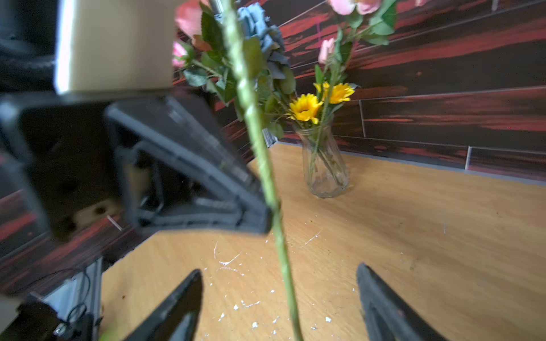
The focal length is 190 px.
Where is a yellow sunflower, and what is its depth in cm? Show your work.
Location: (306, 105)
Edge pixels: (290, 103), (318, 110)
Apparent size = sqrt((318 - 290)^2 + (110 - 103)^2) = 29 px
Actual size: about 6.1 cm
Depth = focal length * actual size / apparent size = 190 * 6.1 / 29 = 40.0 cm
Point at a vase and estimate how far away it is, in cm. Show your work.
Location: (325, 168)
Edge pixels: (317, 125), (330, 197)
Apparent size = sqrt((330 - 317)^2 + (197 - 125)^2) = 73 px
Actual size: about 17.4 cm
Depth = focal length * actual size / apparent size = 190 * 17.4 / 73 = 45.3 cm
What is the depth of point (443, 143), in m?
0.432
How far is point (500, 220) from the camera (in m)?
0.308
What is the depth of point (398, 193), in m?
0.419
